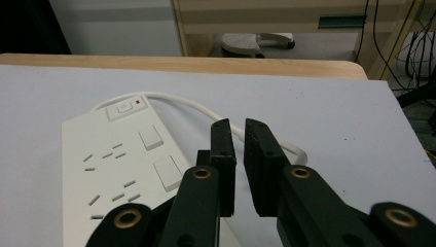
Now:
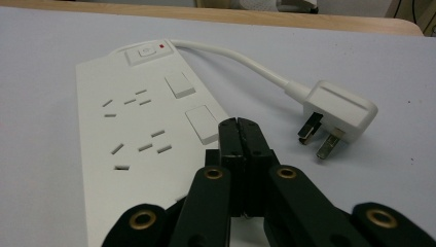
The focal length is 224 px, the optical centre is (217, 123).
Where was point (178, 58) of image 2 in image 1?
[151, 112]
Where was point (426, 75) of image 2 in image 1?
[360, 114]
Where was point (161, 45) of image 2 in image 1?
[138, 101]
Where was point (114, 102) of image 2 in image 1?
[94, 156]
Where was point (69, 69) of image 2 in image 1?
[56, 123]
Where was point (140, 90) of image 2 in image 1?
[117, 144]
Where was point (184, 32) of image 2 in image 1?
[161, 83]
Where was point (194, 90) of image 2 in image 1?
[163, 142]
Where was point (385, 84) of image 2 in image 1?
[327, 124]
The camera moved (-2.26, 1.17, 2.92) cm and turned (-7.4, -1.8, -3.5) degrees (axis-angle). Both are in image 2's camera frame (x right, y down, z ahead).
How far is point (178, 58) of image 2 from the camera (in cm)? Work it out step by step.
In image 1: (151, 112)
Lens distortion: small
With the camera's turn undone = (151, 112) rotated by (7.4, 1.8, 3.5) degrees = (159, 79)
Disparity in y = 79 − 58 = 21 px
Pixels from centre = 79 − 123 = -44 px
Depth = (focal length × move down − pixels from centre × move ahead) / disparity = (224 × 1.17 − (-44) × 2.92) / 21 = (262.08 − (-128.48)) / 21 = 390.56 / 21 = 18.6 cm
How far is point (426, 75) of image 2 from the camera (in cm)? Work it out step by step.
In image 1: (360, 114)
Lens distortion: small
With the camera's turn undone = (360, 114) rotated by (7.4, 1.8, 3.5) degrees = (373, 94)
Disparity in x = 373 − 426 = -53 px
Pixels from centre = 373 − 217 = 156 px
Depth = (focal length × move right − pixels from centre × move ahead) / disparity = (224 × (-2.26) − 156 × 2.92) / (-53) = (-506.24 − 455.52) / (-53) = -961.76 / (-53) = 18.1 cm
